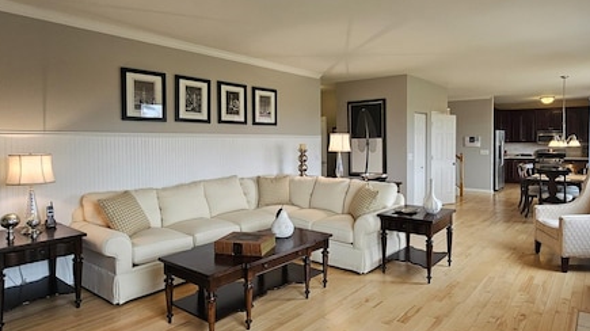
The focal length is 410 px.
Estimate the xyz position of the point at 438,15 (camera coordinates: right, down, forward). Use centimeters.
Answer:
(138, -142, 379)

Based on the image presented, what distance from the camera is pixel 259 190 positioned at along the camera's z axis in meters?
5.51

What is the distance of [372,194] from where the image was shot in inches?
165

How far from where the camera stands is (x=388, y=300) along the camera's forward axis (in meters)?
3.29

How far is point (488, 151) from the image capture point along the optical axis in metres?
9.95

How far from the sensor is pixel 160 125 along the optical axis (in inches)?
191

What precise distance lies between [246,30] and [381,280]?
2.94 metres

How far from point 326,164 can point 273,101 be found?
2.79 metres

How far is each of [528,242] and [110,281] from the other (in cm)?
479

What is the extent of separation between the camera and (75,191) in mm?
4146

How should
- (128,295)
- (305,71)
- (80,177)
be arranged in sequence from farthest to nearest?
(305,71) → (80,177) → (128,295)

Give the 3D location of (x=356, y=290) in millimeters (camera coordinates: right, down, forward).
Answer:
(553, 1125, 3545)

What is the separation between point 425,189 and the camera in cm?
768

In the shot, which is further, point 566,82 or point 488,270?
point 566,82

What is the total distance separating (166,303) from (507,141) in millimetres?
11721

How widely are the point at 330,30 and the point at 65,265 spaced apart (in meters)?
3.50

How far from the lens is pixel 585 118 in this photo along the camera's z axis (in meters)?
10.6

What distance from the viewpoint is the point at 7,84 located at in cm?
379

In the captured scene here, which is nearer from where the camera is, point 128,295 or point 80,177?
point 128,295

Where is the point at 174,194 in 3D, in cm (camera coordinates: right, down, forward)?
(-127, 32, 449)

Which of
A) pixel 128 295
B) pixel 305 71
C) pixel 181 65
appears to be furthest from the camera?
pixel 305 71

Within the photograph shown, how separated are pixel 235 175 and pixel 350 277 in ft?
7.64
